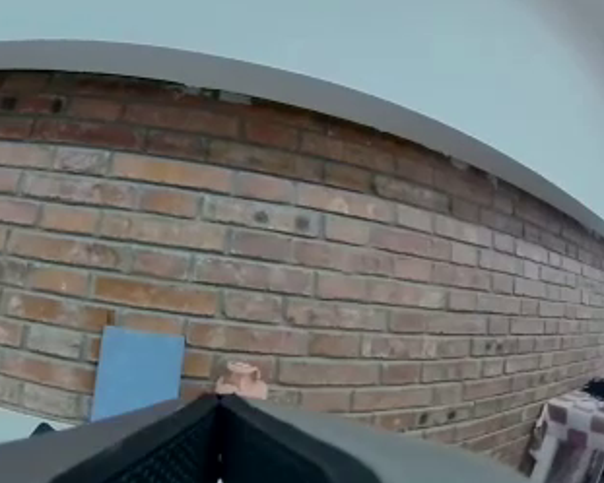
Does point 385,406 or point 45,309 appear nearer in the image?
point 45,309

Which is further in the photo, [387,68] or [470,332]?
[470,332]

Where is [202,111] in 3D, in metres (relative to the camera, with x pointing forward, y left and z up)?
(0.545, 0.189, 0.268)

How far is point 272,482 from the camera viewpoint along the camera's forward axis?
72 millimetres

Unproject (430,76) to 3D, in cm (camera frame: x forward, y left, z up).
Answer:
(60.0, -29.0, 34.9)

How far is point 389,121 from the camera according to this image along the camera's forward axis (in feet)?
1.997

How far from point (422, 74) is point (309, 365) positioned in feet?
2.112

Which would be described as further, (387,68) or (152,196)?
(387,68)

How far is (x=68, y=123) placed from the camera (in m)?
0.437

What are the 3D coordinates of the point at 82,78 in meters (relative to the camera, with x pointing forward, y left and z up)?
(0.454, 0.432, 0.355)

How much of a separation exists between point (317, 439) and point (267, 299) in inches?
19.11

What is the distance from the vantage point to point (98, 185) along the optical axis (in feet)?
1.481

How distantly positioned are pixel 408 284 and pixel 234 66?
0.575 meters

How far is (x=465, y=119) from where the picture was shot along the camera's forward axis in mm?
622

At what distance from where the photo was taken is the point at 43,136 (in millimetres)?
414

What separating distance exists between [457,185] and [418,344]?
1.379ft

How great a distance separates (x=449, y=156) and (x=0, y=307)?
109.7 centimetres

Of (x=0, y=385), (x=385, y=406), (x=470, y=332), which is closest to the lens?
(x=0, y=385)

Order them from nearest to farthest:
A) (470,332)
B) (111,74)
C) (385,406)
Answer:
(111,74), (385,406), (470,332)

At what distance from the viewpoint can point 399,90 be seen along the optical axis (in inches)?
21.87

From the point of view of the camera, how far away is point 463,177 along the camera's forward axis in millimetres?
796

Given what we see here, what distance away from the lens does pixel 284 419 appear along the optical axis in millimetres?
86

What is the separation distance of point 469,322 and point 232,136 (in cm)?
74.0
